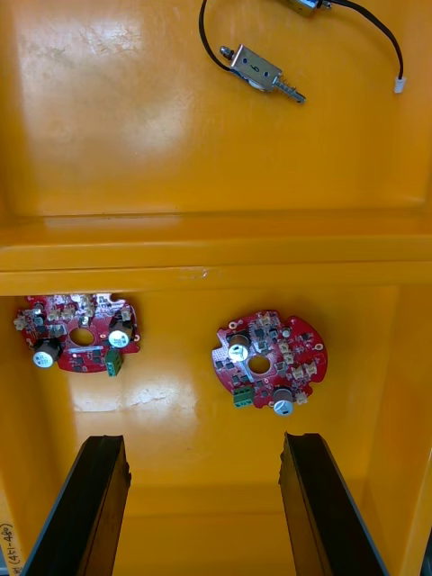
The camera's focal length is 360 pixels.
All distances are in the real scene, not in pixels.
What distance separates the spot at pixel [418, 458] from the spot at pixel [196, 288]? 216 millimeters
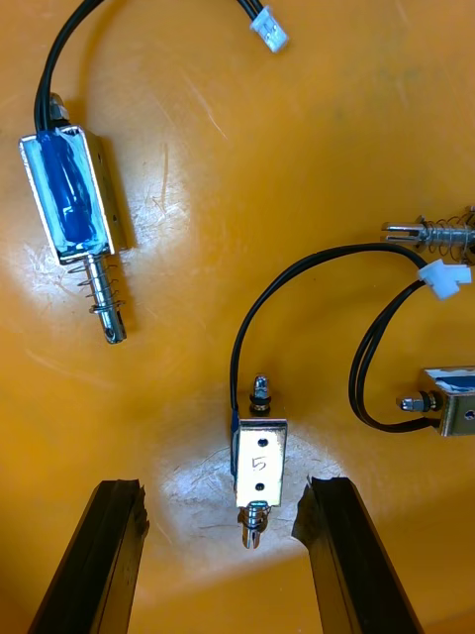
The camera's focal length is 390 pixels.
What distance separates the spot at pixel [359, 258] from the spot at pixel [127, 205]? 65 millimeters
